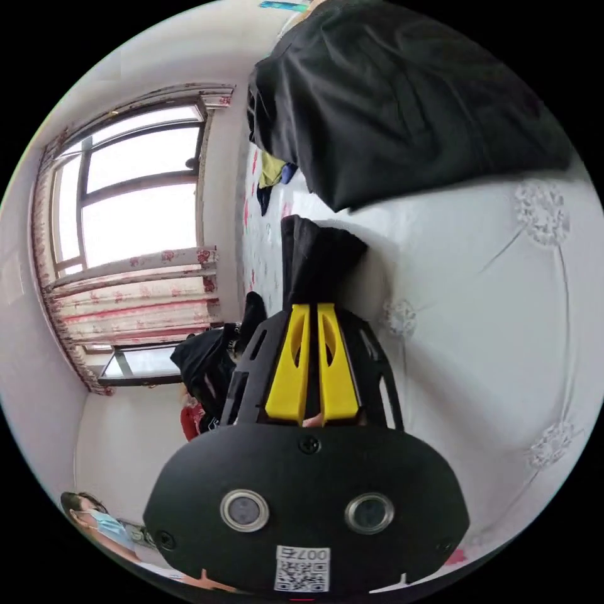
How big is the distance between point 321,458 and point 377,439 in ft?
0.060

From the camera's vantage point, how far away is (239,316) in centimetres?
208.2

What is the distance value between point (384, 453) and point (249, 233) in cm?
109.9

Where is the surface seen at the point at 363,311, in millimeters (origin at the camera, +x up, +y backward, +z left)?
(-3, -138, -49)

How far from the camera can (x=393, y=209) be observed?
0.098 m

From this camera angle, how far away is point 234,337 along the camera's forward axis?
68.0 centimetres

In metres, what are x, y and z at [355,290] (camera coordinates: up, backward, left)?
(0.014, -0.146, -0.045)

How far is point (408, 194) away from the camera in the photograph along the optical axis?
8.5cm

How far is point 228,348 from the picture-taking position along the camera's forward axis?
0.681 m

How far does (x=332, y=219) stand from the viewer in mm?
165

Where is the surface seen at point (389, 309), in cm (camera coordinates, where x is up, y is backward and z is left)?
(-0.1, -11.3, -6.0)

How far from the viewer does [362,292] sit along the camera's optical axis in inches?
5.42

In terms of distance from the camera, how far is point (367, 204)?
11.9cm

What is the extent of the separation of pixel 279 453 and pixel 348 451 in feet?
0.068

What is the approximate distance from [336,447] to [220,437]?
0.121 feet

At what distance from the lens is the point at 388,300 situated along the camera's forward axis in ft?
0.371

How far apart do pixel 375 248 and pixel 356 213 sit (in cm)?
3.9

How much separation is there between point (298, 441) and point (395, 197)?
0.457 ft
